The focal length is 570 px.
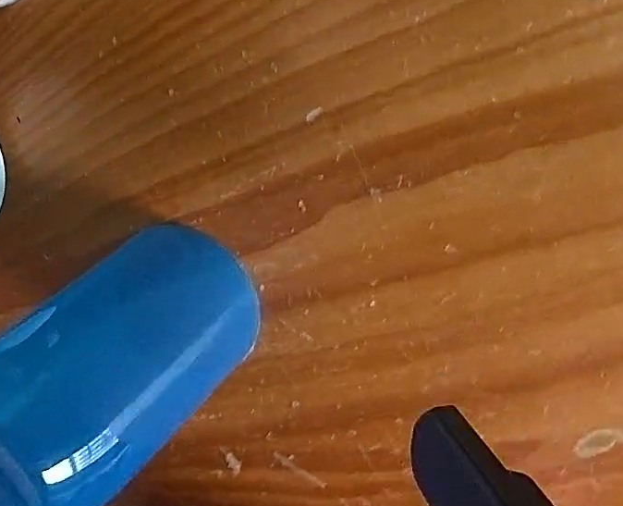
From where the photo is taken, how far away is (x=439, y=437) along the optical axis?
10.3 centimetres

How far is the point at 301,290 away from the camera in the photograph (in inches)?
7.48

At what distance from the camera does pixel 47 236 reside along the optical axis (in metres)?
0.228

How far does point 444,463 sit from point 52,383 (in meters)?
0.100

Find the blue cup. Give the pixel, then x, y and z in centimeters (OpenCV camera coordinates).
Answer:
[98,377], at (-5.7, 3.4, 14.4)

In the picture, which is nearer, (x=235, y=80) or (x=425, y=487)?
(x=425, y=487)

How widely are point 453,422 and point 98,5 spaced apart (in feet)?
0.538

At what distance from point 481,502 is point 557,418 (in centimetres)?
10.2

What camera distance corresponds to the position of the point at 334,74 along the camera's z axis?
153 mm

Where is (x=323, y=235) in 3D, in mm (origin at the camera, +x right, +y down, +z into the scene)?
(4, -5, 177)

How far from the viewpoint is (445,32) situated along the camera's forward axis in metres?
0.137

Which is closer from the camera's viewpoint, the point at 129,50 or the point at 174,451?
the point at 129,50

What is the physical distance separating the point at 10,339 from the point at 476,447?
0.421 ft

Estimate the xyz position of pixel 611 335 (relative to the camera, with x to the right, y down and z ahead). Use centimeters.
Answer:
(9.2, 2.4, 15.4)

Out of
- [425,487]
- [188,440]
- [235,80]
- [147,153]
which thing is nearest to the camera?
[425,487]

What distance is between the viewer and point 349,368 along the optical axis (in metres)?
0.196

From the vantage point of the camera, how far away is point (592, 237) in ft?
0.476

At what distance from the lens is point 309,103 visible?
160mm
